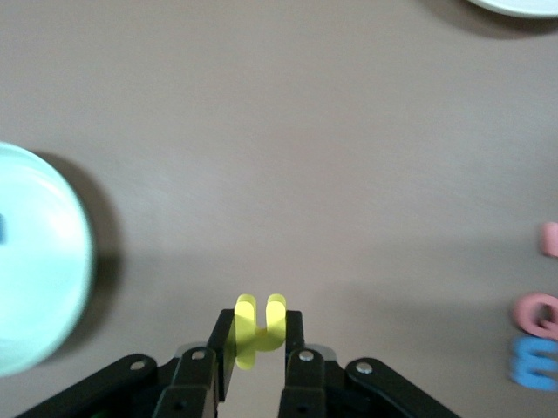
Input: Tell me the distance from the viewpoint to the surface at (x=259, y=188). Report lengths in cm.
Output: ~28.4 cm
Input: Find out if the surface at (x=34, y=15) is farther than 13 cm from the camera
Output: yes
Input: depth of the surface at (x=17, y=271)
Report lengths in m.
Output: ~0.304 m
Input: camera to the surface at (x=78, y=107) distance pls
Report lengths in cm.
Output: ~30.7 cm
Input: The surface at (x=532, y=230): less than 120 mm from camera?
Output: no
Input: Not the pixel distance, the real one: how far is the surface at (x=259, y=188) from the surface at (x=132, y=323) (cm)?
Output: ~16.2 cm
